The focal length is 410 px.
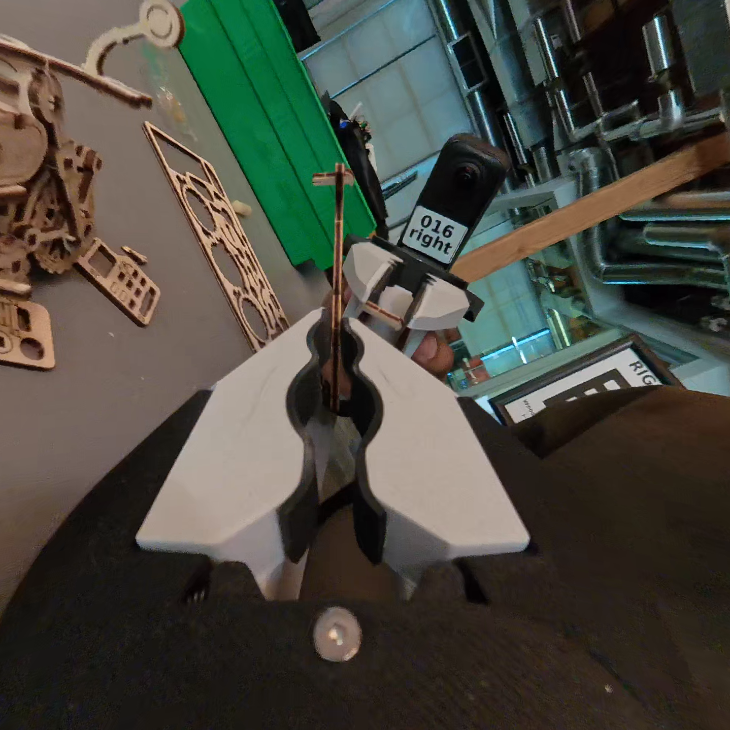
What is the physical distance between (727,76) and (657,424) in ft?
8.95

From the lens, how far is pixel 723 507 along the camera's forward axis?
223 millimetres

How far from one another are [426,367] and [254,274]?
6.10 inches

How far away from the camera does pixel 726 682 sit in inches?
6.45

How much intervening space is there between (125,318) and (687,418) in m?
0.34

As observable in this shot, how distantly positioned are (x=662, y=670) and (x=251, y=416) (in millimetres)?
75

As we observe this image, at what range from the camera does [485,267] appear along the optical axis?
2828mm

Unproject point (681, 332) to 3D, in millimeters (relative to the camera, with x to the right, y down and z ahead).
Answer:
(2361, -262, 3221)

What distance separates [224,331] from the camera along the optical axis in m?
0.24

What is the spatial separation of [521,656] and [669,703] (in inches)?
0.70

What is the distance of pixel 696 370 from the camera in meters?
2.82

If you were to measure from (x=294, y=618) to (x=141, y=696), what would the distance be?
0.02 m

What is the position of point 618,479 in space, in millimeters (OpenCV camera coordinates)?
(153, 69, 262)

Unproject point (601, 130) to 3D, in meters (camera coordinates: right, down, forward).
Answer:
(1.921, -1.943, 3.423)

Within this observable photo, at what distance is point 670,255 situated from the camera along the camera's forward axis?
3.21 metres

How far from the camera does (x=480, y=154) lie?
0.26 m

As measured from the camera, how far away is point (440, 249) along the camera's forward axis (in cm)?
29.9

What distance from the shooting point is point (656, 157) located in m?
3.25
